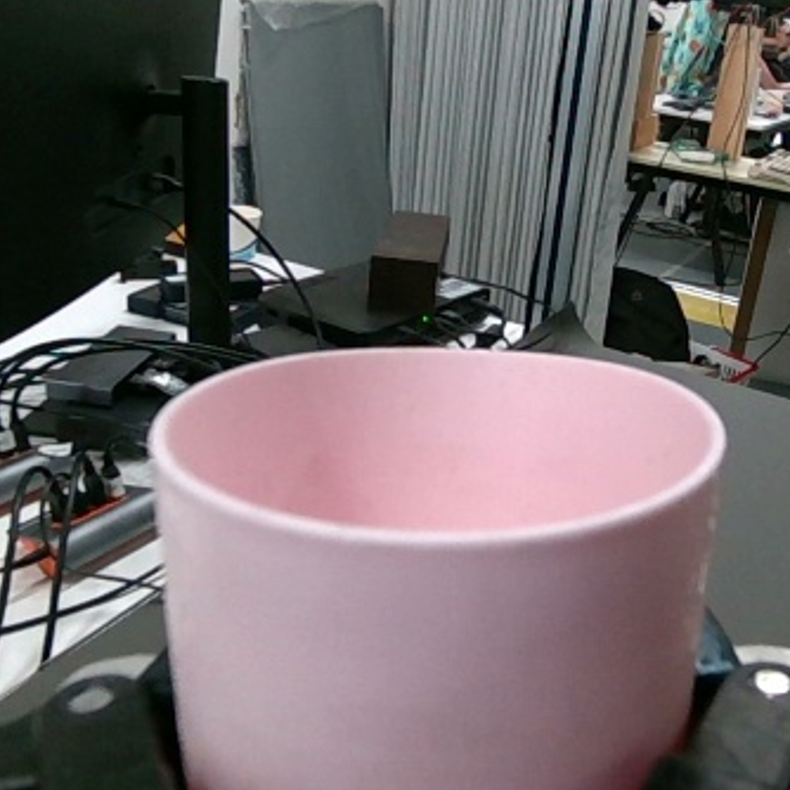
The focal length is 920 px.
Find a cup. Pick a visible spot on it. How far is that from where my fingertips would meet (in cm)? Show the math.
Where the fingertips would meet: at (465, 633), depth: about 16.4 cm
Cup: at (434, 583), depth: about 8.0 cm
Forward = object depth - fingertip depth = 8.0 - 16.4 = -8.4 cm
Right of the fingertips: about 0.3 cm
Down from the fingertips: about -3.6 cm
Straight-line distance = sqrt(forward^2 + right^2 + down^2) = sqrt((-8.4)^2 + 0.3^2 + (-3.6)^2) = 9.1 cm
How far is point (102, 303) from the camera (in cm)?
116.4
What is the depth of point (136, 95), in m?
0.835
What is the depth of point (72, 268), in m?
0.778
